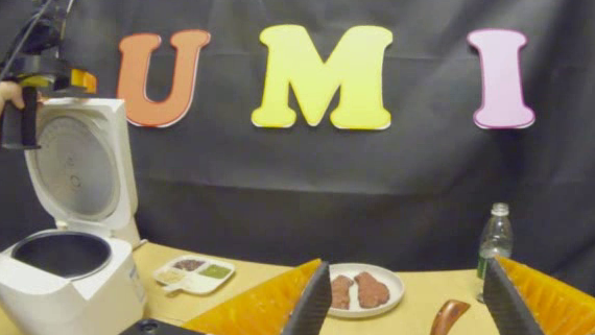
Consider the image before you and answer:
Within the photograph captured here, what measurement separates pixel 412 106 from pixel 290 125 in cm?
30.9

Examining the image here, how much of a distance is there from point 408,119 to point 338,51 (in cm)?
26.6

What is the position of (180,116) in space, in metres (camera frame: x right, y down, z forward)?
(-0.332, -0.145, 0.871)

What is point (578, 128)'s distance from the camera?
641 millimetres

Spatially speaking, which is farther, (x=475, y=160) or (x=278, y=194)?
(x=278, y=194)

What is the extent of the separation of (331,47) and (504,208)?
600mm

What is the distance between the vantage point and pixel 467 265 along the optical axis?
0.769 m

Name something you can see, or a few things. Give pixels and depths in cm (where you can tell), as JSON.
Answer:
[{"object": "clear plastic bottle", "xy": [495, 238]}, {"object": "white divided dish", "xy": [196, 273], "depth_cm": 68.3}, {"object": "small plate", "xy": [363, 291], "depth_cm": 59.3}]

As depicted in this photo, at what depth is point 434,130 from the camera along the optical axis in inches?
29.35

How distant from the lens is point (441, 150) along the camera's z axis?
74.3cm

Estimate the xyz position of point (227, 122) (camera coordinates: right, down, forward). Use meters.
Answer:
(-0.190, -0.127, 0.862)

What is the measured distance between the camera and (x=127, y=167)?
493 mm

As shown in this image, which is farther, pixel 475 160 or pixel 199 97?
pixel 199 97

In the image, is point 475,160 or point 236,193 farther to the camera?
point 236,193

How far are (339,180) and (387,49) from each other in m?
0.392

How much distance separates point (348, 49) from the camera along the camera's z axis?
30.99 inches

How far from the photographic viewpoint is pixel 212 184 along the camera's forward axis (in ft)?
2.891

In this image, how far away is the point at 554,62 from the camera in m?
0.640
